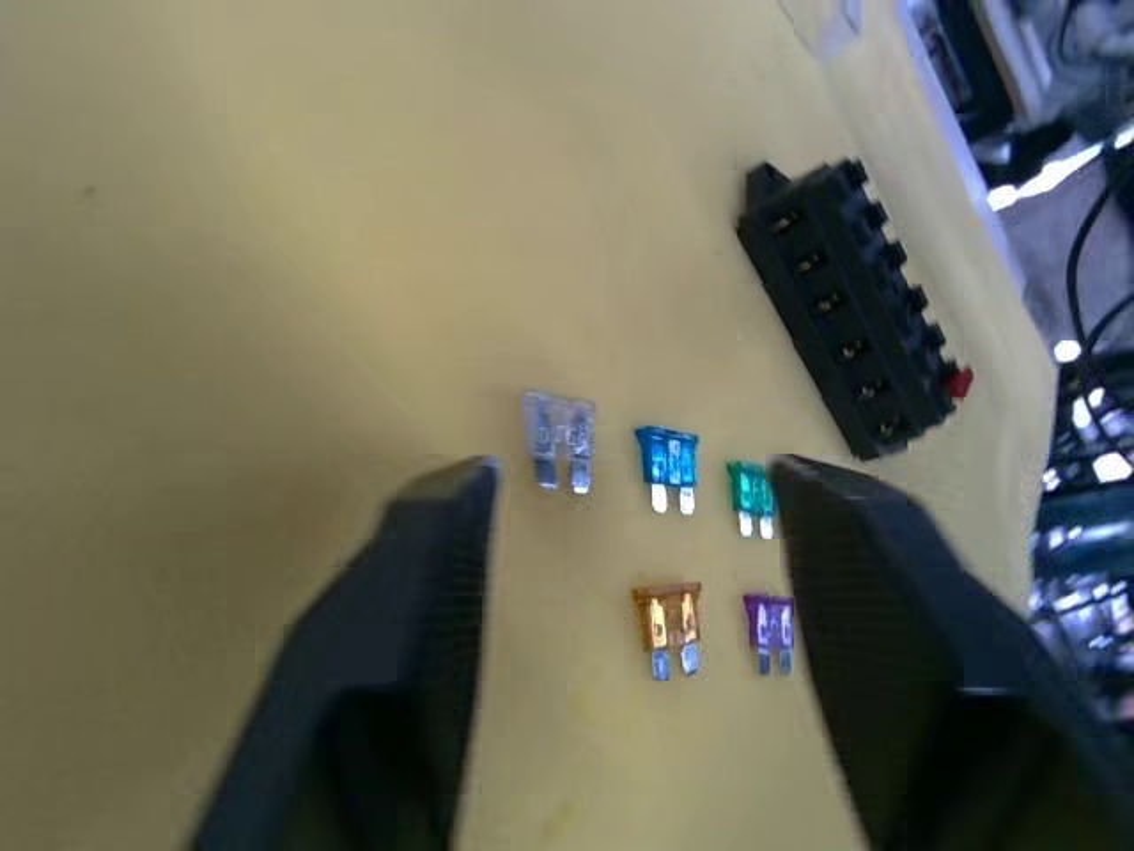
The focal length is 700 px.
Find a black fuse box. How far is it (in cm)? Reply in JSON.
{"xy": [821, 252], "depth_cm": 22.1}
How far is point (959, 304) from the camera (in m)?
0.378
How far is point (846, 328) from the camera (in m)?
0.226
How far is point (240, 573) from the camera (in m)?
0.087
